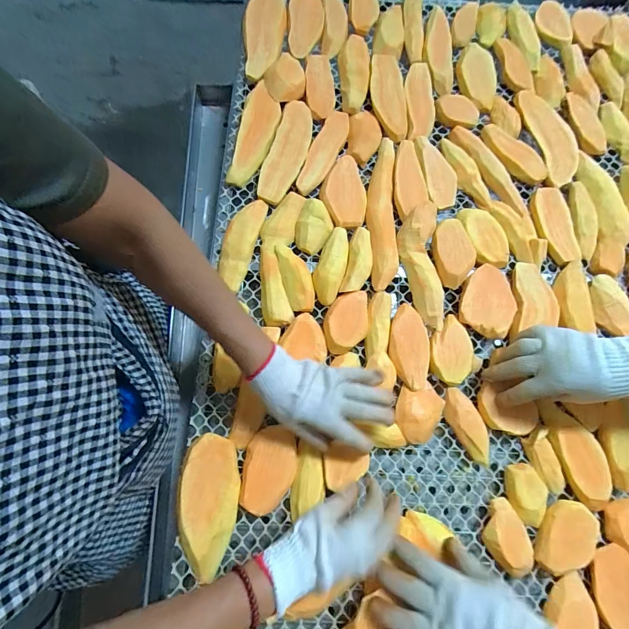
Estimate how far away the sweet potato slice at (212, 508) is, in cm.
44.2
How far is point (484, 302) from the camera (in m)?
0.529
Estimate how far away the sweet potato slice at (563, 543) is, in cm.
45.4
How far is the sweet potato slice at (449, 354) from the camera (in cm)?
51.6
